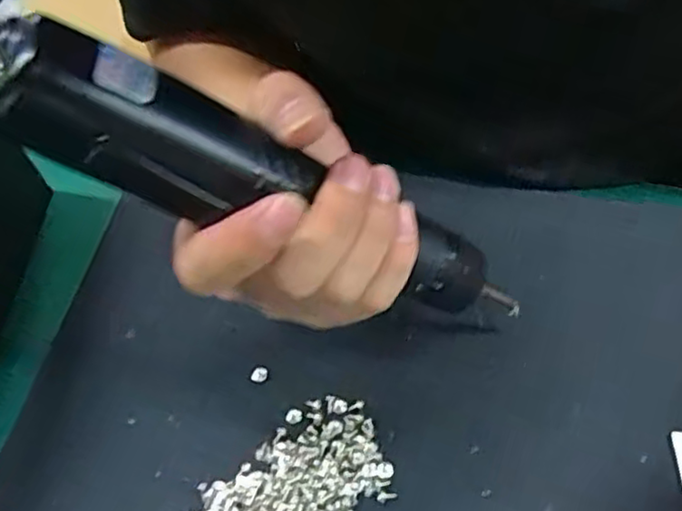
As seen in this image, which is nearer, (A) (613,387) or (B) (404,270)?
(B) (404,270)

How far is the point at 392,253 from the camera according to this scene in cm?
24.0

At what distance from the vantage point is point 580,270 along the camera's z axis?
37.3 centimetres

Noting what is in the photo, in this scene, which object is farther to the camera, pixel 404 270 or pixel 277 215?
pixel 404 270

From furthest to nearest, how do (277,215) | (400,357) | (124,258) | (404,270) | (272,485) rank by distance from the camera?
1. (124,258)
2. (400,357)
3. (272,485)
4. (404,270)
5. (277,215)

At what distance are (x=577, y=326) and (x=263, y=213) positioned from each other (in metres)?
0.222

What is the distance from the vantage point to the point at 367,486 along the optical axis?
0.313 metres

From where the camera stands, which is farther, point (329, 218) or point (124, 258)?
point (124, 258)

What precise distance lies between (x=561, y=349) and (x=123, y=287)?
24.7 cm

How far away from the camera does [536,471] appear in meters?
0.315

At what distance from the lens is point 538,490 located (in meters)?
0.310

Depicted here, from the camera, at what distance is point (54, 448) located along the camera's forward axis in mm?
340

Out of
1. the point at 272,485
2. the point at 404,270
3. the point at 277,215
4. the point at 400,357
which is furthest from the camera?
the point at 400,357

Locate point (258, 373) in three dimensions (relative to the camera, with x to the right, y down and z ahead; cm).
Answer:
(-4.3, 6.3, 35.0)

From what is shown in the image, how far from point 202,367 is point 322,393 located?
0.067m

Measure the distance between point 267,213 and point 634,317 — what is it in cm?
24.4

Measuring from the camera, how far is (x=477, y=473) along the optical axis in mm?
317

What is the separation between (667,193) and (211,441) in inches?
12.02

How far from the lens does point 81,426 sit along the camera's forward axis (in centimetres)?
34.4

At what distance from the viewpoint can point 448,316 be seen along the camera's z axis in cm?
35.6

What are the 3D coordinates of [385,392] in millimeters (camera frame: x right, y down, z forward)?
(23, 71, 338)

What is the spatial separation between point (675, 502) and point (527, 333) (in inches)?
4.17

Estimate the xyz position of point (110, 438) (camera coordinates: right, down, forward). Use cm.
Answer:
(-11.6, 9.2, 33.9)
